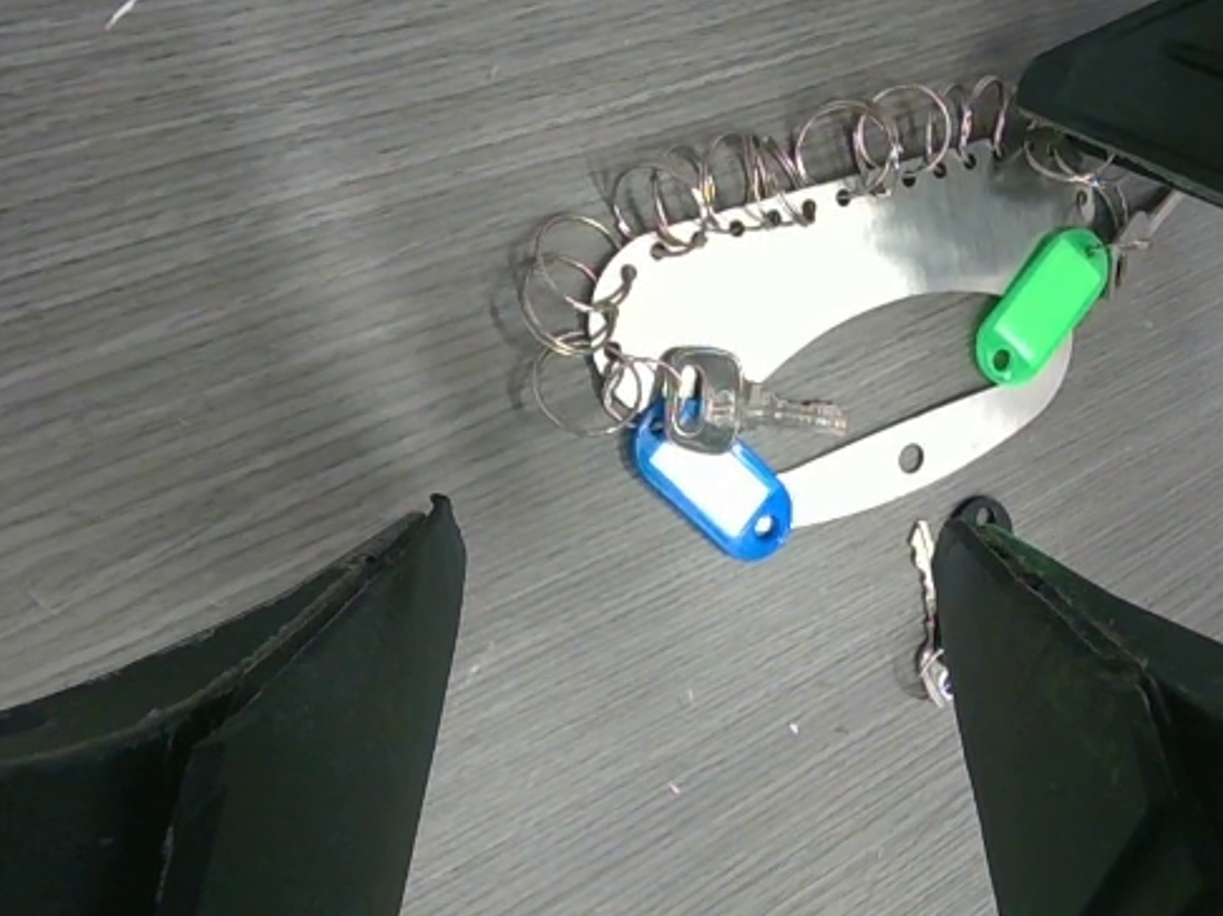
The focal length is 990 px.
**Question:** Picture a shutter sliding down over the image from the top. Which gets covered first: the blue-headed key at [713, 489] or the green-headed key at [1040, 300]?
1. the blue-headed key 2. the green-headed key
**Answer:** 2. the green-headed key

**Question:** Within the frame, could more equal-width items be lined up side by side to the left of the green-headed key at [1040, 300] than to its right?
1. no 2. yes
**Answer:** 2. yes

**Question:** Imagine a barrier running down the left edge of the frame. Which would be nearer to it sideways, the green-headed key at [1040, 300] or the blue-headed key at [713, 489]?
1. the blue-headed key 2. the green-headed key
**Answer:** 1. the blue-headed key

